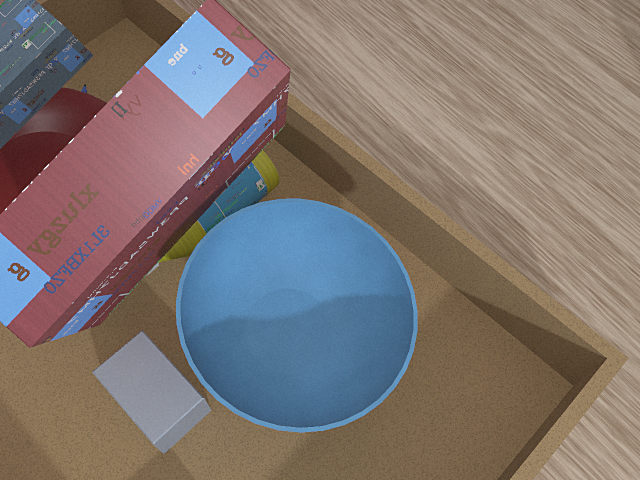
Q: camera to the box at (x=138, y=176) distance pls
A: approximately 0.396 m
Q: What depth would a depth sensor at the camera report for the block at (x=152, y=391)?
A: approximately 0.502 m
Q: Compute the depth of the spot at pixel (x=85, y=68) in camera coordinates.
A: approximately 0.698 m
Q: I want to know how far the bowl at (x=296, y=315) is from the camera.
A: approximately 0.529 m
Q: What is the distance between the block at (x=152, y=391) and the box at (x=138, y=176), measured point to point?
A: approximately 0.184 m
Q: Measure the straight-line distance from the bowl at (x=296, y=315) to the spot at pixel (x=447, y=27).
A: approximately 0.385 m
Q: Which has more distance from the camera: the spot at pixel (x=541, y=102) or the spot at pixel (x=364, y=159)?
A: the spot at pixel (x=541, y=102)
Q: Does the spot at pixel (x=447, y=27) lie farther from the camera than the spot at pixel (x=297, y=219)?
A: yep
